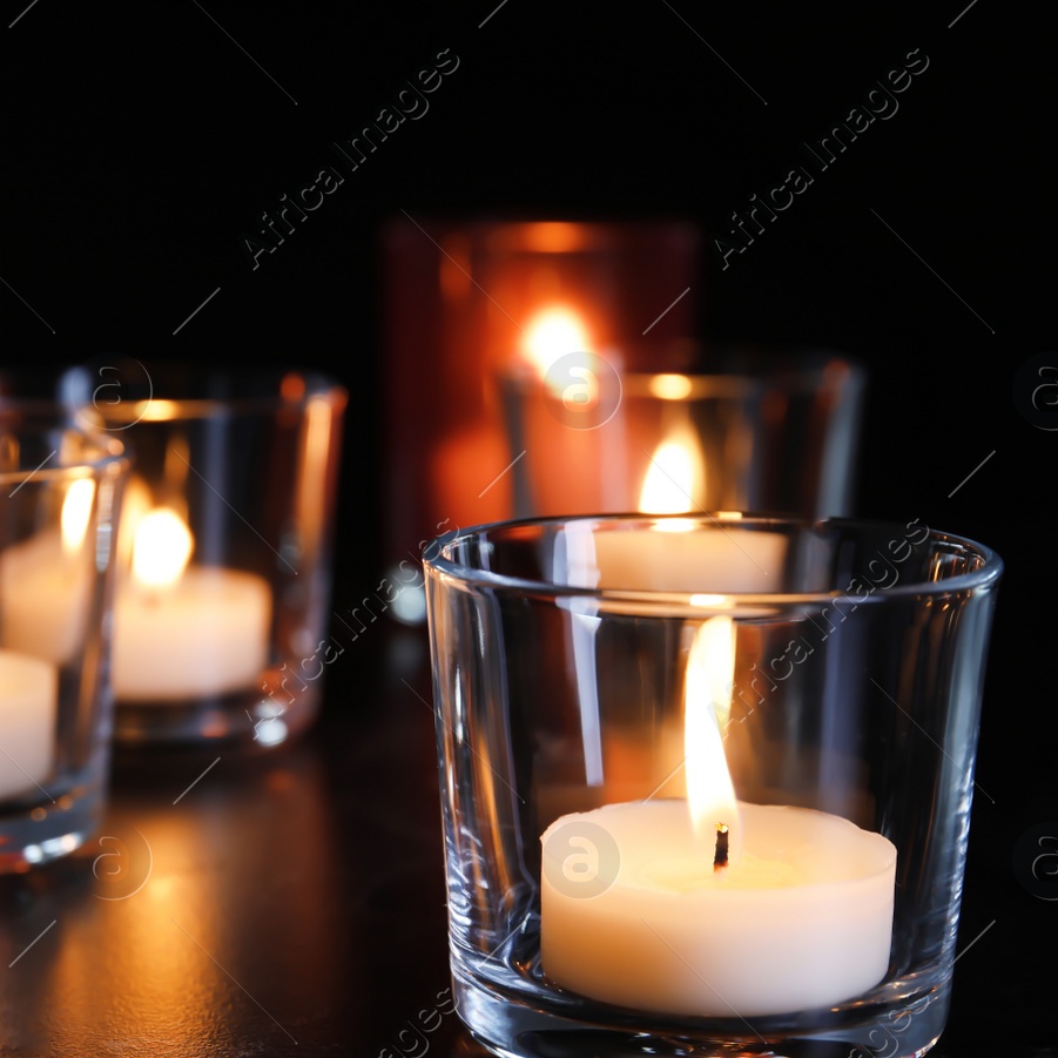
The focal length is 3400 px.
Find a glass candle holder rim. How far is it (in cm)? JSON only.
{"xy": [691, 601], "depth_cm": 36.3}
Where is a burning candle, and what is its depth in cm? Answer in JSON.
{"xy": [714, 887], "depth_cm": 36.8}
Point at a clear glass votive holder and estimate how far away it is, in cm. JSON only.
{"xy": [709, 792], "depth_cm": 37.2}
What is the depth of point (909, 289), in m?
0.712
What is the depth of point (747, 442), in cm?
54.1
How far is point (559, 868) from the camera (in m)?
0.374
